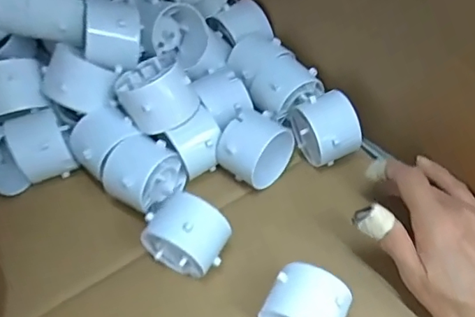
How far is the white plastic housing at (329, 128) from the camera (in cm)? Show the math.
Edge pixels: (311, 98), (340, 158)
Physical size ~ 5.2 cm
Size in pixels = sqrt((340 - 311)**2 + (158 - 98)**2) = 67 px
Focal length ~ 500 px
Distance = focal length * physical size / size in pixels = 500 * 5.2 / 67 = 38.8 cm
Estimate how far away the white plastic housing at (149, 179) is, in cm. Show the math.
Edge pixels: (115, 146), (167, 198)
Physical size ~ 5.3 cm
Size in pixels = sqrt((167 - 115)**2 + (198 - 146)**2) = 74 px
Distance = focal length * physical size / size in pixels = 500 * 5.3 / 74 = 35.8 cm
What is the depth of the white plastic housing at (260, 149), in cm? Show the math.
Edge pixels: (222, 131), (285, 169)
Physical size ~ 5.5 cm
Size in pixels = sqrt((285 - 222)**2 + (169 - 131)**2) = 74 px
Distance = focal length * physical size / size in pixels = 500 * 5.5 / 74 = 37.2 cm
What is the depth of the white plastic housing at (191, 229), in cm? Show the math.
Edge pixels: (150, 219), (220, 262)
Physical size ~ 5.5 cm
Size in pixels = sqrt((220 - 150)**2 + (262 - 219)**2) = 82 px
Distance = focal length * physical size / size in pixels = 500 * 5.5 / 82 = 33.5 cm
